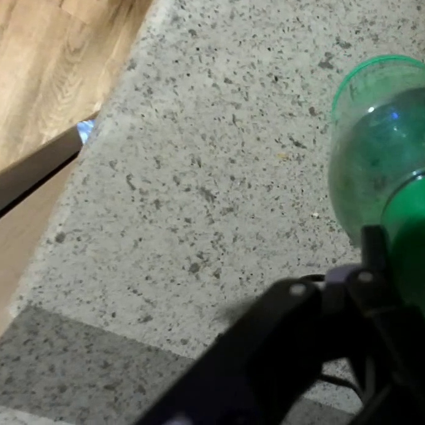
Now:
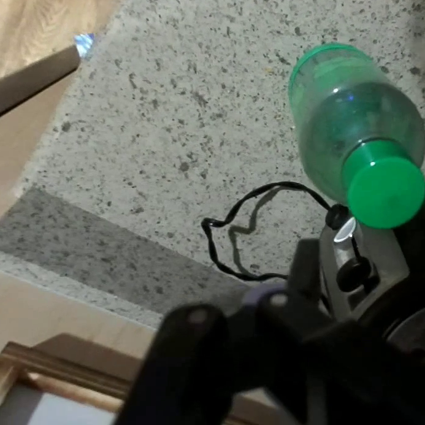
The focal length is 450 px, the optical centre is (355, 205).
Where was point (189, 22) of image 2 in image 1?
[189, 113]
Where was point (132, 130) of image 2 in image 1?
[133, 234]
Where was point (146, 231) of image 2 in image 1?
[157, 340]
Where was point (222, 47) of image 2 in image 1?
[228, 136]
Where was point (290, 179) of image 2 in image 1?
[315, 271]
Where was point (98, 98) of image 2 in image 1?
[93, 204]
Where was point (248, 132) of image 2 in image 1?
[263, 225]
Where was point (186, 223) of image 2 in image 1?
[201, 327]
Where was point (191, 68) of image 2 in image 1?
[195, 163]
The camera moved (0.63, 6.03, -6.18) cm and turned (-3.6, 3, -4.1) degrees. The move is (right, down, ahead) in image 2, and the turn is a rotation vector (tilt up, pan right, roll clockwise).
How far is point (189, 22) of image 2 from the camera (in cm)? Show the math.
In image 1: (189, 113)
Lens distortion: small
Corrected for the turn = (189, 113) rotated by (3.6, -3, 4.1) degrees = (167, 68)
Shift in y = 68 - 22 = 46 px
Pixels from centre = 68 - 205 = -137 px
Depth = (focal length · move down - pixels from centre · move ahead) / shift = (450 · 6.03 - (-137) · (-6.18)) / 46 = (2713.5 - 846.66) / 46 = 1866.84 / 46 = 40.6 cm
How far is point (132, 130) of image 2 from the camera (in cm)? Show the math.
In image 1: (133, 234)
Lens distortion: small
Corrected for the turn = (133, 234) rotated by (3.6, -3, 4.1) degrees = (103, 189)
Shift in y = 189 - 130 = 59 px
Pixels from centre = 189 - 205 = -16 px
Depth = (focal length · move down - pixels from centre · move ahead) / shift = (450 · 6.03 - (-16) · (-6.18)) / 59 = (2713.5 - 98.88) / 59 = 2614.62 / 59 = 44.3 cm
